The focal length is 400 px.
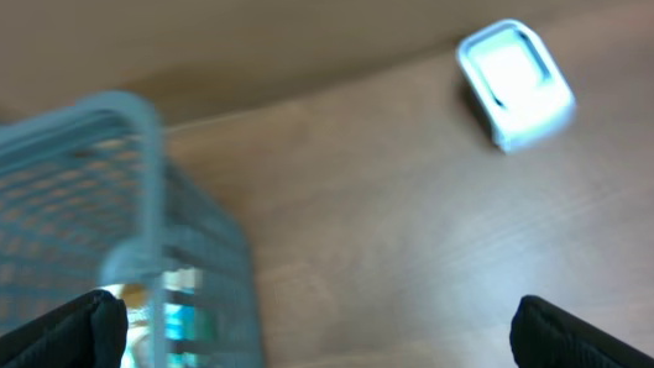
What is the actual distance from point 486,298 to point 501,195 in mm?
127

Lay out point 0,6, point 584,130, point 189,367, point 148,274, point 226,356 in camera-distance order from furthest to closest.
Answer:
point 584,130 > point 0,6 > point 226,356 > point 189,367 > point 148,274

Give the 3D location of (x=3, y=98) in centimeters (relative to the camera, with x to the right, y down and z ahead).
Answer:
(-46.7, -12.4, 55.4)

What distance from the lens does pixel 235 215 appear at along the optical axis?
0.59 meters

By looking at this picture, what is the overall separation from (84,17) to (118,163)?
7.63 inches

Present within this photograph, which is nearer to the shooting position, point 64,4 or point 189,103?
point 64,4

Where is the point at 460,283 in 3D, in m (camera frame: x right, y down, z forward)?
(0.157, 0.117, 0.483)

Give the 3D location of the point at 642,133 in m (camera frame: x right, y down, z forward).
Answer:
(0.381, -0.061, 0.492)

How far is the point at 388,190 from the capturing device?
1.784 feet

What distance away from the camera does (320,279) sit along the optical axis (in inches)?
20.65

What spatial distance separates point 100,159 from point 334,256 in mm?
298

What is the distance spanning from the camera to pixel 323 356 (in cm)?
49.1

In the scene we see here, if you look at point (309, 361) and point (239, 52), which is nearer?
point (309, 361)

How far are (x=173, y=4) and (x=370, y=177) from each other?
0.33 m

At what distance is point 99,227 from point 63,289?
0.09 metres

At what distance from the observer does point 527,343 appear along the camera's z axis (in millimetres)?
91

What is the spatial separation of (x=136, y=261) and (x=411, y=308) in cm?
37.0

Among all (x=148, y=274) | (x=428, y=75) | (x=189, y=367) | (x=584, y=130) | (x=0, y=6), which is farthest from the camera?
(x=428, y=75)

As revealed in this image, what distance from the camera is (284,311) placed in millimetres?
521

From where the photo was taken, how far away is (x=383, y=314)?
0.49 meters

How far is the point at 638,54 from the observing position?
0.53 m

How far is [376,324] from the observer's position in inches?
19.29

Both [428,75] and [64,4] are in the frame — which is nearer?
[64,4]
